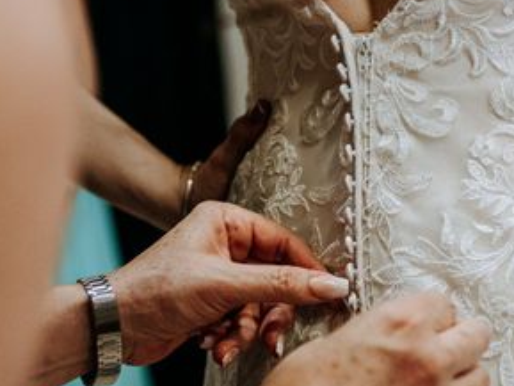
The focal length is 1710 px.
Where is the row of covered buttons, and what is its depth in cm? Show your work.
Pixel: (349, 176)
Edge pixels: (335, 34), (356, 312)
Span in the image = √((356 − 335)² + (312 − 34)²) = 279 px
True span ≈ 16.5 cm
Depth = focal length × true span ÷ span in the image = 1710 × 16.5 ÷ 279 = 101.1 cm
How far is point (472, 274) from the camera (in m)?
0.99
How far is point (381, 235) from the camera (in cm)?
100.2
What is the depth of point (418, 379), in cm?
89.5
